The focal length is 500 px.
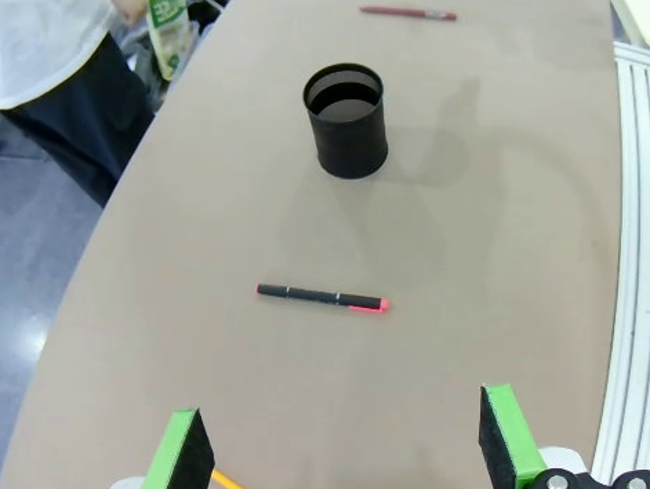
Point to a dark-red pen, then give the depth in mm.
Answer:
(407,13), 677 mm

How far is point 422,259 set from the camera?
19.91 inches

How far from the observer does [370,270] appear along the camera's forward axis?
20.05 inches

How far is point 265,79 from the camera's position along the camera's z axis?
65.6 centimetres

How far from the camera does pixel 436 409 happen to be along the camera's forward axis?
437 millimetres

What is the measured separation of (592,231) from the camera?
0.49 m

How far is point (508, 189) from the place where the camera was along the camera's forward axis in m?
0.53

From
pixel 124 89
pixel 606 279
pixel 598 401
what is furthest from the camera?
pixel 124 89

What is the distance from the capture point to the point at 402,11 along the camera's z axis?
67.9cm

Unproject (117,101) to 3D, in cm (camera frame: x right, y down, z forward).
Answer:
(-46.0, -32.2, 102.5)

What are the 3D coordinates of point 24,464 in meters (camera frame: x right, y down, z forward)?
(-0.349, 0.248, 0.465)

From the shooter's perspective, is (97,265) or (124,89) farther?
(124,89)

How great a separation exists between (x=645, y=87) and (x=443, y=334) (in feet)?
2.08

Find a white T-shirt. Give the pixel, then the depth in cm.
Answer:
(44, 14), 77.4 cm

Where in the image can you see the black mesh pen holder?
(348, 120)

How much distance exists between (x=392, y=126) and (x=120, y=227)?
0.35 metres

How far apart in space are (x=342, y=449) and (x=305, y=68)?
482 millimetres

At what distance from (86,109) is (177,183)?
0.55m

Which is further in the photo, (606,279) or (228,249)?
(228,249)

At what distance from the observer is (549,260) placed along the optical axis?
0.48 meters
